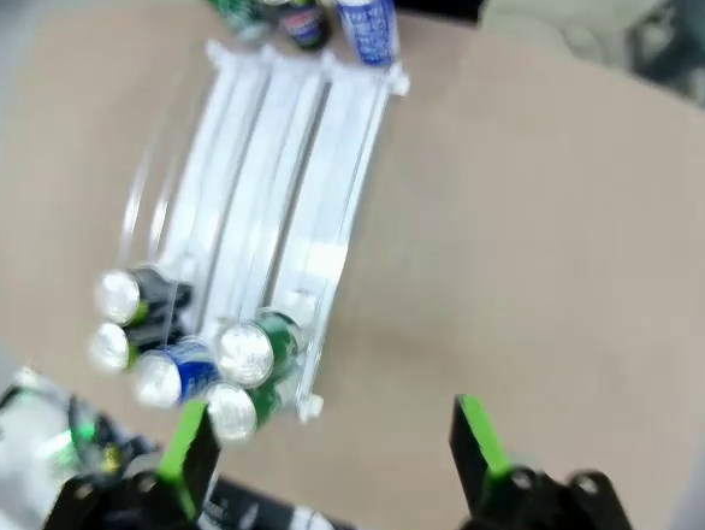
The depth of the can rack at (273,176) is 0.472 meters.
From the viewpoint of this photo, point (557,394) is 0.418 meters away.
The estimated depth of point (560,287) from the camera is 0.420 meters.
